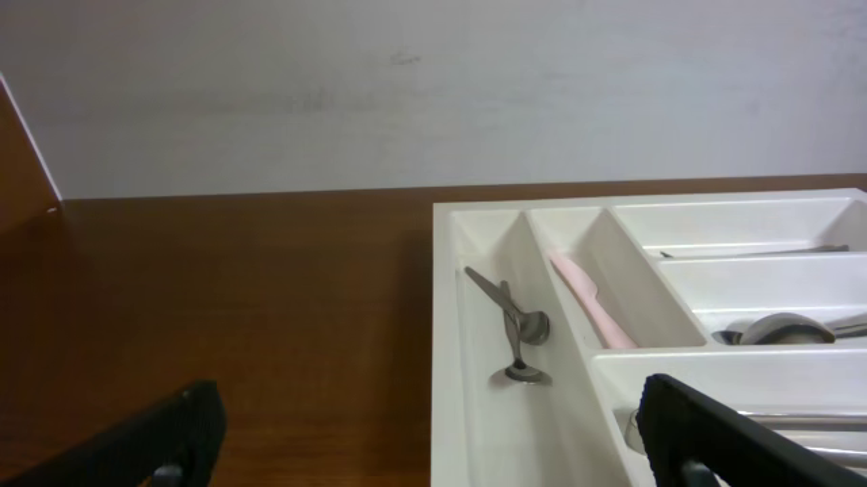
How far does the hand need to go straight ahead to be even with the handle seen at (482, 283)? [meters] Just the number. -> 0.277
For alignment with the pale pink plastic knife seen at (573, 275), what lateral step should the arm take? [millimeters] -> 130 to the right
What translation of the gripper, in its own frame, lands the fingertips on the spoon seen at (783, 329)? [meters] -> 0.260 to the right, 0.127 down and 0.193 forward
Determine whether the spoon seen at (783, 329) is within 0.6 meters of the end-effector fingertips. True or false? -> true
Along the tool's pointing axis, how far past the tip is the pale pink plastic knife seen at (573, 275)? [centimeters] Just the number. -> 28.6
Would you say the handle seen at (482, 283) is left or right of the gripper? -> right
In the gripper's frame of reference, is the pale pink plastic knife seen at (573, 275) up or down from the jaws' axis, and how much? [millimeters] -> 134 down
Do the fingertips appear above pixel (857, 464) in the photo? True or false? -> true
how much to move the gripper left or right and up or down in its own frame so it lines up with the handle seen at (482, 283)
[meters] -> 0.044 to the right and 0.138 down
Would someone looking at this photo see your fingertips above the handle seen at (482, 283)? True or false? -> false
